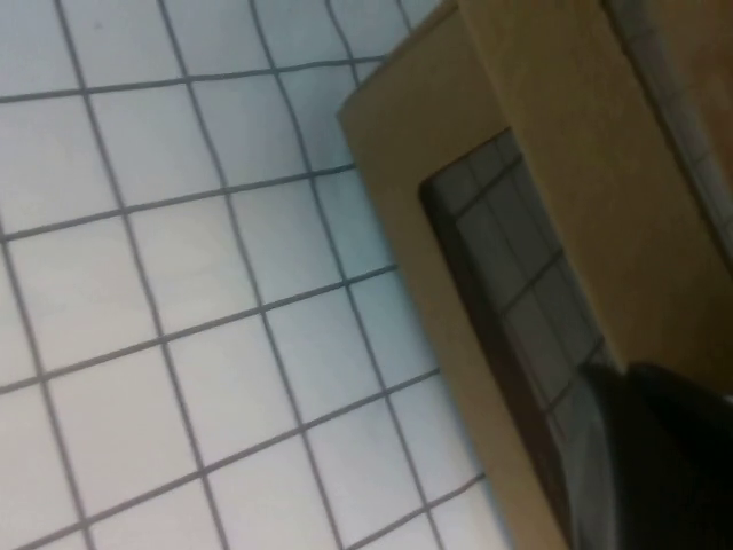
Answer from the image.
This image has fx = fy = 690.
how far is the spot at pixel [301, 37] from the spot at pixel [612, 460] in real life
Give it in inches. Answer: 11.7 inches.
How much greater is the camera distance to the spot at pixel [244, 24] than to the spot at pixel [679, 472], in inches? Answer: 9.9 inches.
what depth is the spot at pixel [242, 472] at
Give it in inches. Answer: 10.2 inches.
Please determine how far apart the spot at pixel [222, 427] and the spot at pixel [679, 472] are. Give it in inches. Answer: 8.4 inches.
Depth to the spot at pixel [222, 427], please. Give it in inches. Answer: 10.2 inches.
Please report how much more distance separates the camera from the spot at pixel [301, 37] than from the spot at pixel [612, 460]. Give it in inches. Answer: 10.2 inches.
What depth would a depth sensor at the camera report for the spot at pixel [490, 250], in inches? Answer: 10.3 inches.
